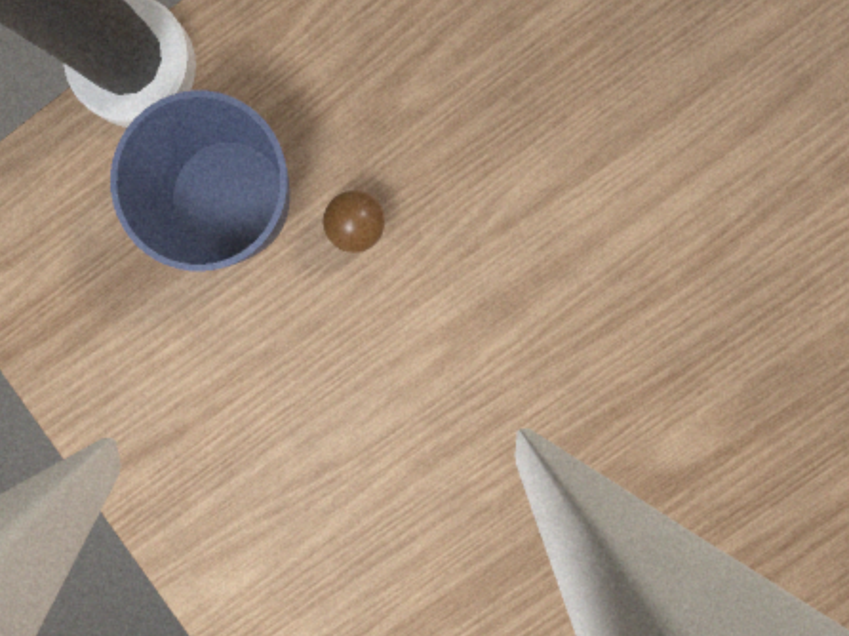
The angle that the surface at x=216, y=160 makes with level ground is 0°.
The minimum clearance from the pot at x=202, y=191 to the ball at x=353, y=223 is 2.4 centimeters.
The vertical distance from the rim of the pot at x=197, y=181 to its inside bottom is 6.5 centimeters.
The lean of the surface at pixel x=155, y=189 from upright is 10°.
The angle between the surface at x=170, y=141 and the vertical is 10°.
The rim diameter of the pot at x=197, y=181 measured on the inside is 10.3 centimeters.
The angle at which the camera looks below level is 87°.
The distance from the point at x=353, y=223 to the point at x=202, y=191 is 12.4 centimeters.
